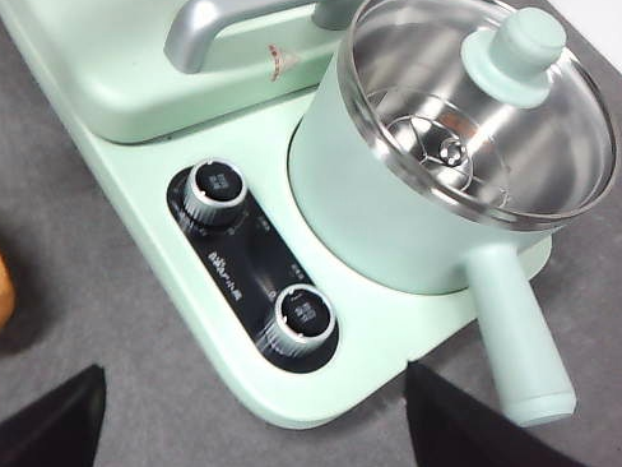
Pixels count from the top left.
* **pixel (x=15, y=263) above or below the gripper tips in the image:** above
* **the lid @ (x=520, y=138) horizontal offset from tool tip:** 15.6 cm to the right
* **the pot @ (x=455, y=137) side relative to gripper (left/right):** right
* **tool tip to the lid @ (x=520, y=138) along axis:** 23.6 cm
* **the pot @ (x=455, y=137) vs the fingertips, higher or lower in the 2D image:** higher
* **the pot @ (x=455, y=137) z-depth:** 35.8 cm
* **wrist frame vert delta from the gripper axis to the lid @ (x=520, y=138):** 0.7 cm up
